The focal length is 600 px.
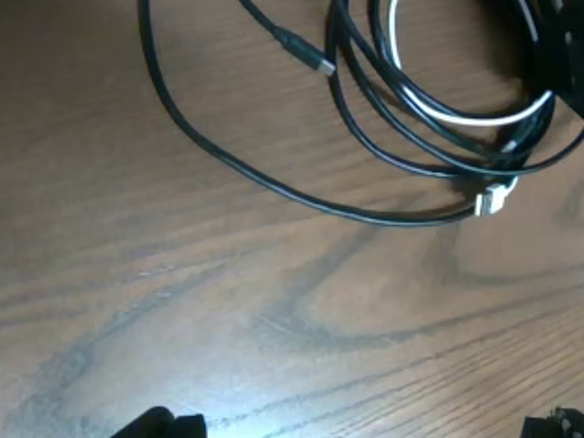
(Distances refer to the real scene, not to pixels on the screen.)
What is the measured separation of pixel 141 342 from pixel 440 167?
0.594 feet

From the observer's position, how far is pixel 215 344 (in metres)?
0.292

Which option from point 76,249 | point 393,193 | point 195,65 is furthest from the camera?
point 393,193

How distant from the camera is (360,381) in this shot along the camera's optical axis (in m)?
0.310

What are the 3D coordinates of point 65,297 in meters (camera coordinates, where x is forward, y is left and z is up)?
(0.277, 0.098, -0.035)

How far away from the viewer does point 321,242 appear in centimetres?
31.1

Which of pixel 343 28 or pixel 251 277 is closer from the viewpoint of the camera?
pixel 251 277

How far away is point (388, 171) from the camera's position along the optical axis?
12.82 inches

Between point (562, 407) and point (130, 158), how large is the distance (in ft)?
0.937

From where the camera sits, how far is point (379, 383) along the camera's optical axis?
1.025ft

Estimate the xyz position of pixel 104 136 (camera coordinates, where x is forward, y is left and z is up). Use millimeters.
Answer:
(288, 84, 38)

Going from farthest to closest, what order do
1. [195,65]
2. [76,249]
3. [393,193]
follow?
[393,193], [195,65], [76,249]

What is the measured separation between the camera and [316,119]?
31.7cm

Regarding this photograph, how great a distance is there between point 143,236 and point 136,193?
0.79 inches

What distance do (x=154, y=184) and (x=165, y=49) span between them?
66 millimetres

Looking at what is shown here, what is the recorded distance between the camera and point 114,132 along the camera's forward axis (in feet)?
0.949

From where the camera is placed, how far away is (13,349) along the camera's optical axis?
0.269m

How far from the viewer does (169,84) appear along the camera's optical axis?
0.979 feet

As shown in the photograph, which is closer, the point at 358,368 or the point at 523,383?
the point at 358,368

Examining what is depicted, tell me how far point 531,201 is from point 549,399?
119 millimetres

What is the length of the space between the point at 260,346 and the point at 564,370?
188 millimetres

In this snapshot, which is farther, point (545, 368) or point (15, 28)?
point (545, 368)

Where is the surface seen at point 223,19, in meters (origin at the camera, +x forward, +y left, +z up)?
(0.309, 0.033, 0.099)
